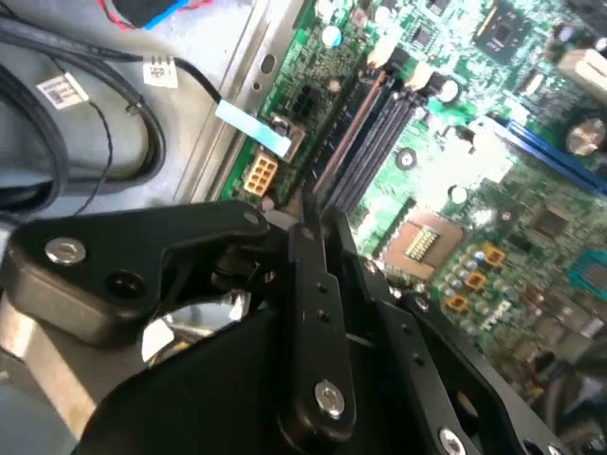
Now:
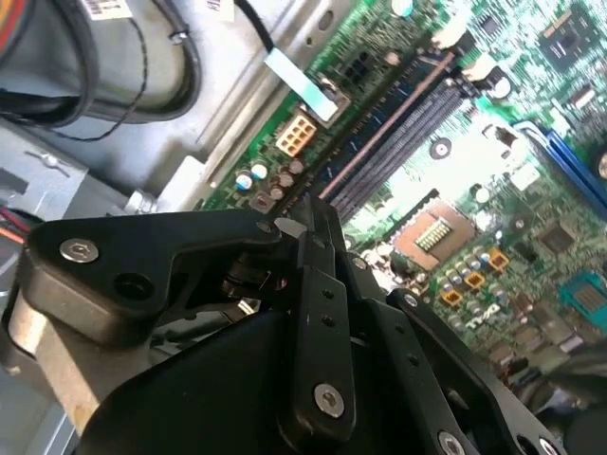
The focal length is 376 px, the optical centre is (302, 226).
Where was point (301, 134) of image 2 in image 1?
[264, 173]
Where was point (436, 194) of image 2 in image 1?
[414, 203]
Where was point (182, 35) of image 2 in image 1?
[138, 105]
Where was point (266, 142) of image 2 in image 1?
[236, 187]
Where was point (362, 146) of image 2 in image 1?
[321, 173]
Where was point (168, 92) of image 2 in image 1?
[137, 159]
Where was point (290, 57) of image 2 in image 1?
[240, 104]
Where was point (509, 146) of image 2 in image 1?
[472, 143]
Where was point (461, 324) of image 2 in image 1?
[474, 328]
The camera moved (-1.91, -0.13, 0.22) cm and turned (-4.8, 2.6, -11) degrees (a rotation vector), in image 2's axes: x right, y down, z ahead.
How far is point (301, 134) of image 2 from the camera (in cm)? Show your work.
Same point in image 1: (264, 173)
Lens distortion: small
With the camera's turn undone = (264, 173) rotated by (4.8, -2.6, 11) degrees = (260, 132)
Disparity in x = 260 - 301 = -41 px
Pixels from centre = 260 - 302 = -42 px
Depth = (focal length × move right - pixels from centre × move ahead) / disparity = (376 × (-1.91) - (-42) × 0.22) / (-41) = (-718.16 - (-9.24)) / (-41) = -708.92 / (-41) = 17.3 cm
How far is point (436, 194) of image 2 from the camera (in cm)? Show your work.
Same point in image 1: (414, 203)
Lens distortion: small
With the camera's turn undone = (414, 203) rotated by (4.8, -2.6, 11) degrees = (402, 192)
Disparity in x = 402 - 436 = -34 px
Pixels from centre = 402 - 302 = 100 px
Depth = (focal length × move right - pixels from centre × move ahead) / disparity = (376 × (-1.91) - 100 × 0.22) / (-34) = (-718.16 - 22) / (-34) = -740.16 / (-34) = 21.8 cm
